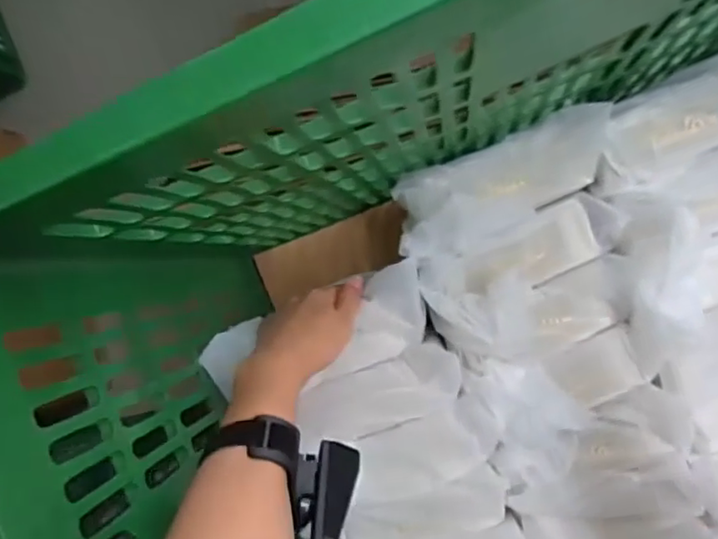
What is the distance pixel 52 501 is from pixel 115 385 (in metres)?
0.087

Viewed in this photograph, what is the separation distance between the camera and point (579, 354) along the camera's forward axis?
1.621 feet

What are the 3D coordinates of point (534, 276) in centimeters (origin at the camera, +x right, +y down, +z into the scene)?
(14.5, 0.6, 49.4)

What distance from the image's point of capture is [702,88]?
46.5 centimetres

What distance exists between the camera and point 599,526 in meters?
0.488

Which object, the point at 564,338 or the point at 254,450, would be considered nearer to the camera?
the point at 254,450

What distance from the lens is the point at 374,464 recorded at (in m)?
0.525

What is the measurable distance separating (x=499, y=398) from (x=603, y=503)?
13.1cm

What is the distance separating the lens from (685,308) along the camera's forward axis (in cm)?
45.3

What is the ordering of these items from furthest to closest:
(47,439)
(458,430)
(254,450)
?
(458,430)
(254,450)
(47,439)

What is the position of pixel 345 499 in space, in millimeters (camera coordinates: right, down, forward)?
(-8, 144, 369)

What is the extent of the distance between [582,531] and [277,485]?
29.4 cm

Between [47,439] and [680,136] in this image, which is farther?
[680,136]

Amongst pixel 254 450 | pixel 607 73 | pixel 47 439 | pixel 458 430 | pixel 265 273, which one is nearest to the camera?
pixel 47 439

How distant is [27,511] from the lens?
265mm

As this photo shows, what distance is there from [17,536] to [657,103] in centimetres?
50.0

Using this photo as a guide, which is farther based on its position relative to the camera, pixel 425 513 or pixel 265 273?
pixel 265 273

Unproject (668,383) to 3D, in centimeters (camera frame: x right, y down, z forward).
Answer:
(25.0, 9.2, 47.7)

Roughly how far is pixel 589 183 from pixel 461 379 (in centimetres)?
19.1

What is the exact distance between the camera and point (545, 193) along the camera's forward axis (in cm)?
48.8

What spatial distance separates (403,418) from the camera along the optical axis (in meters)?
0.511

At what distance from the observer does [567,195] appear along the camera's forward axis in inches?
19.39

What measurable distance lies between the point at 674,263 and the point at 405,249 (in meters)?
0.205
